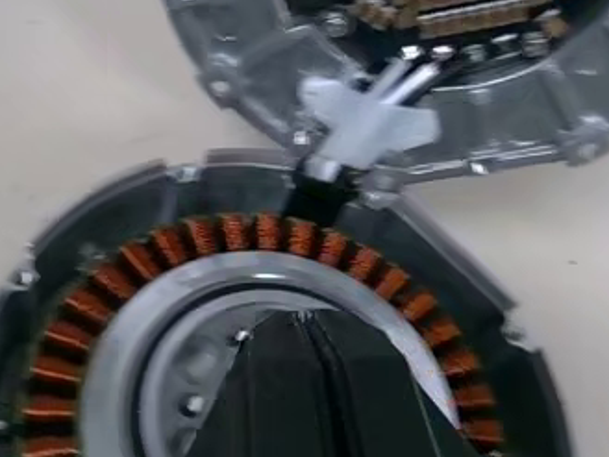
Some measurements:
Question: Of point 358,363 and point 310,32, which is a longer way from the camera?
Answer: Point 310,32.

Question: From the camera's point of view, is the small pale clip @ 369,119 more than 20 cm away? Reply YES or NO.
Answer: NO.

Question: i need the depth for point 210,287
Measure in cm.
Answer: 12.0 cm.

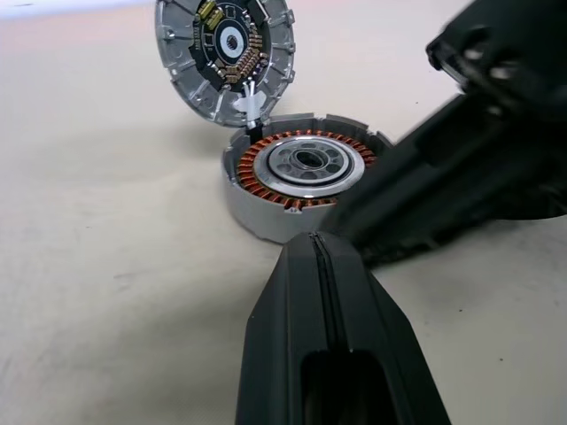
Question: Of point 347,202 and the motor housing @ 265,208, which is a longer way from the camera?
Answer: The motor housing @ 265,208.

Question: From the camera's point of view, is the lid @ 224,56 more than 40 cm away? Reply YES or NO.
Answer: NO.

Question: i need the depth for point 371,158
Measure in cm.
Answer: 19.5 cm.

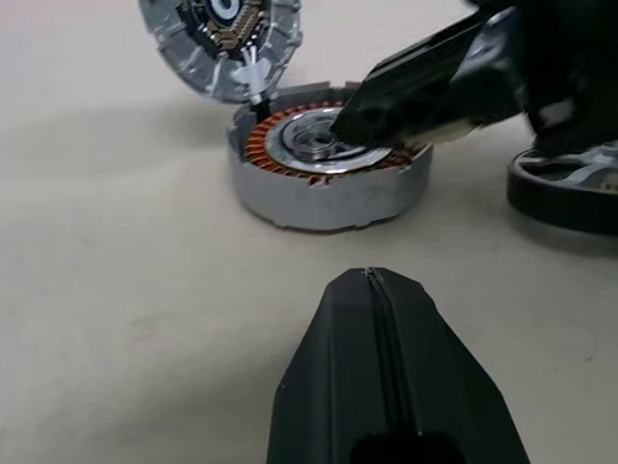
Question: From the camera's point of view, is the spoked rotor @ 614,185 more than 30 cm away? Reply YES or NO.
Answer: NO.

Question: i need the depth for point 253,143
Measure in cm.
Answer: 22.7 cm.

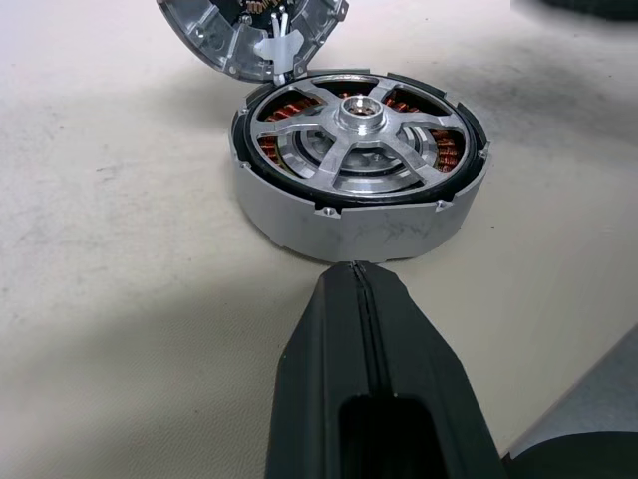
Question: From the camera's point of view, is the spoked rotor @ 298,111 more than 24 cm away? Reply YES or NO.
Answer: NO.

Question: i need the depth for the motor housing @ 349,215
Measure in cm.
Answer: 11.6 cm.

